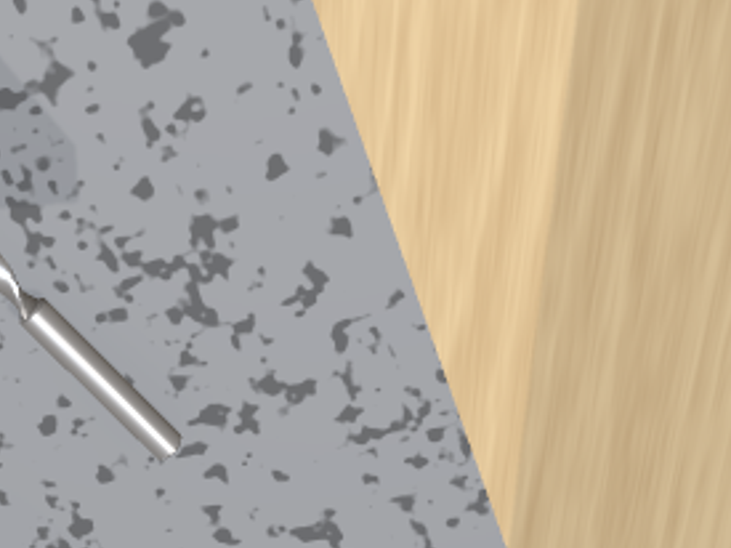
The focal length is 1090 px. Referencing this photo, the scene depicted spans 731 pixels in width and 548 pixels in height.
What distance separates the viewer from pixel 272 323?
17.4 cm

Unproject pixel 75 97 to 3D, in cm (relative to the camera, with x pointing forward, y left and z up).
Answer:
(15.4, 4.2, 2.6)

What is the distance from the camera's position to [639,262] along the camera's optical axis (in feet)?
0.582

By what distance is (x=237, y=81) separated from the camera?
157 millimetres

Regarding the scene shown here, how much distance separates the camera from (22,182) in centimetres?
15.9

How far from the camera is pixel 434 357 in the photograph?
0.591 feet

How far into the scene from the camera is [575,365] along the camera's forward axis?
0.604 feet

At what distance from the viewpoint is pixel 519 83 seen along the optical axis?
0.163m

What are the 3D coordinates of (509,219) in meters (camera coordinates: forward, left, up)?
(0.172, -0.022, 0.008)

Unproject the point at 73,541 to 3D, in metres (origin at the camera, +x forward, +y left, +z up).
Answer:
(0.187, 0.052, -0.048)

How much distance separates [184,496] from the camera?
0.186m

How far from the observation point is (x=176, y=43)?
153mm
